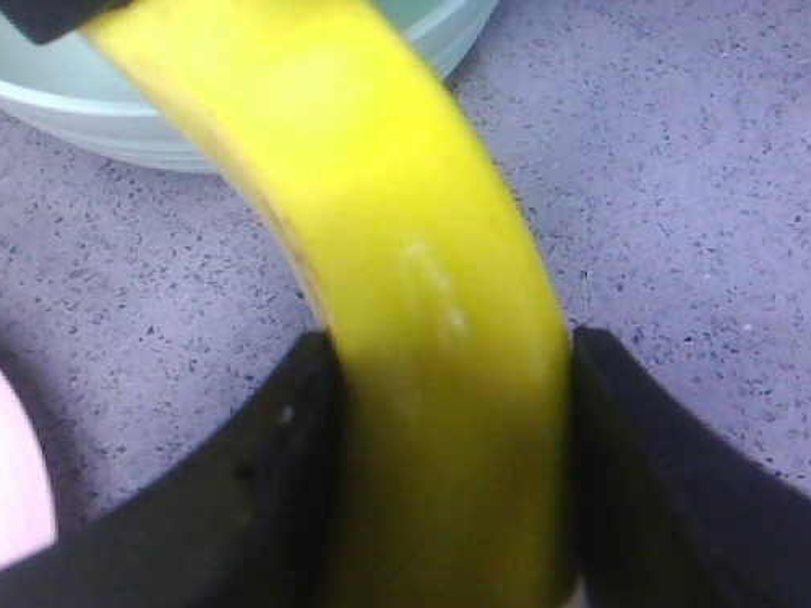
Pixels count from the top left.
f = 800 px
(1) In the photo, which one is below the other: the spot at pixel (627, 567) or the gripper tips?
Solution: the spot at pixel (627, 567)
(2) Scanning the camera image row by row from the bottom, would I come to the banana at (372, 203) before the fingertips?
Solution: no
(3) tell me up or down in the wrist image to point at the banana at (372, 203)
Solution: up
